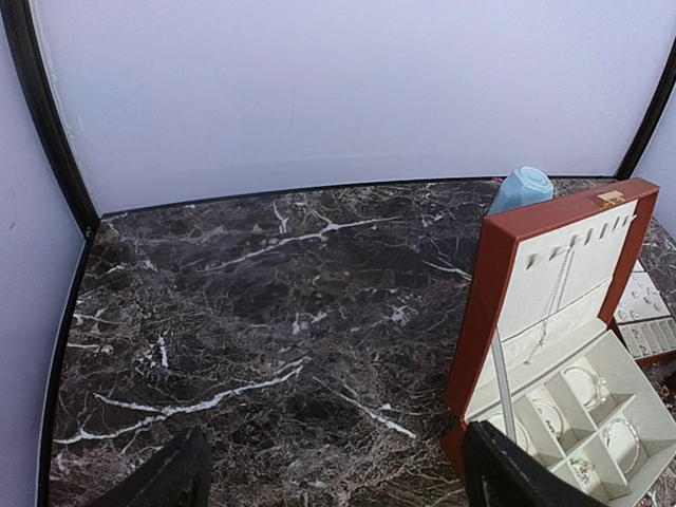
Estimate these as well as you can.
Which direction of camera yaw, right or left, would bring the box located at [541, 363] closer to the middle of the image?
right

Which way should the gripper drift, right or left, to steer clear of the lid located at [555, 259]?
left

